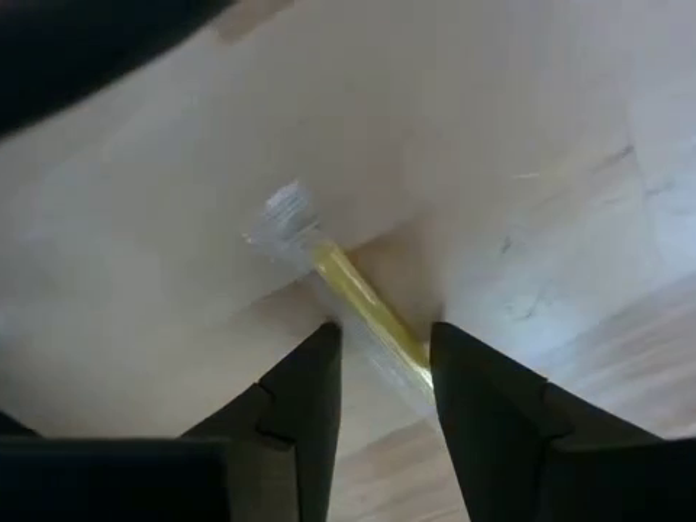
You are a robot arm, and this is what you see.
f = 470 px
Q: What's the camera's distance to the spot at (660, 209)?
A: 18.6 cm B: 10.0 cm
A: B
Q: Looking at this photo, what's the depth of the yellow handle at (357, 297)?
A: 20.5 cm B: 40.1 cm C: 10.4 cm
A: C
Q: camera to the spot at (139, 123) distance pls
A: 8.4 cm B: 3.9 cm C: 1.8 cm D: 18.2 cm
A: A
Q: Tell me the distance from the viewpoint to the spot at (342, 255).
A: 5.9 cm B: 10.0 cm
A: B
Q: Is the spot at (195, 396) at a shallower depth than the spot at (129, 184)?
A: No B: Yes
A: A
